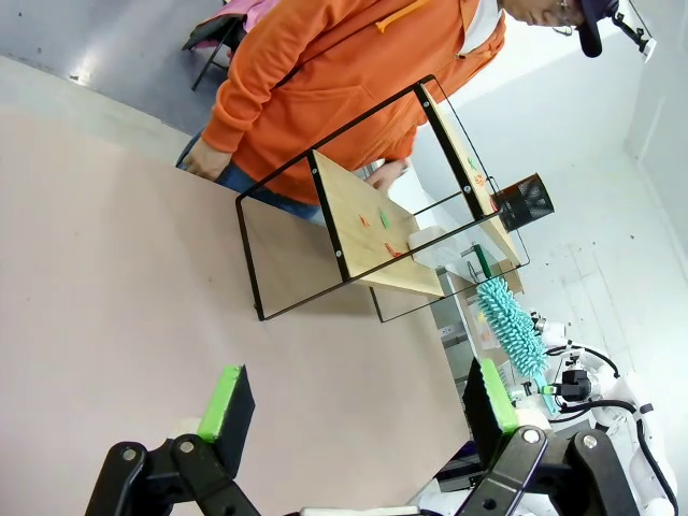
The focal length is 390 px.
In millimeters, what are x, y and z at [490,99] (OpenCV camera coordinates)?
(1023, -1309, 2527)

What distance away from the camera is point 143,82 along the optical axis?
5.618ft

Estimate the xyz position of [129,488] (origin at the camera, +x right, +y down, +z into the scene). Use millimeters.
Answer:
(-55, 53, 75)

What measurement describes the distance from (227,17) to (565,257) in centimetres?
359.6

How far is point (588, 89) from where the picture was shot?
245.3 centimetres

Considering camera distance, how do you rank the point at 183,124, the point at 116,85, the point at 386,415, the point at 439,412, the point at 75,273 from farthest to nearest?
the point at 183,124, the point at 116,85, the point at 439,412, the point at 386,415, the point at 75,273

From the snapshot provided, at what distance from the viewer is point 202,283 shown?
0.489 meters

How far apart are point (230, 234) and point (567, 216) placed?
3894 millimetres

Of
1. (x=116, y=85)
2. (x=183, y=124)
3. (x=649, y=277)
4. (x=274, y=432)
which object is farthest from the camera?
(x=649, y=277)

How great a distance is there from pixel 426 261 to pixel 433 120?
389 millimetres

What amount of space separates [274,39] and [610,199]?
3.973m

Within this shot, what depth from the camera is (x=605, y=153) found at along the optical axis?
3.312 meters

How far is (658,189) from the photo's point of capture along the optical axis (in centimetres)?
291.9

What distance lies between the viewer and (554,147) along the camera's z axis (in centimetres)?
317.4

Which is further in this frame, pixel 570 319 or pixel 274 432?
pixel 570 319

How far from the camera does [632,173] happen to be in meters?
3.184

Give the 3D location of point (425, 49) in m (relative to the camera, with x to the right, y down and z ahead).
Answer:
(0.125, -0.387, 0.575)

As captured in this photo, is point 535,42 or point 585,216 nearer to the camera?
point 535,42

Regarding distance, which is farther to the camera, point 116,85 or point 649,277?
point 649,277

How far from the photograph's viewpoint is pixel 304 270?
28.25 inches

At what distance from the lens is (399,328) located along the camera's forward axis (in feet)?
3.202

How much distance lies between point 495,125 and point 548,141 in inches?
27.99

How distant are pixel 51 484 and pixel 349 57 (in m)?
0.672
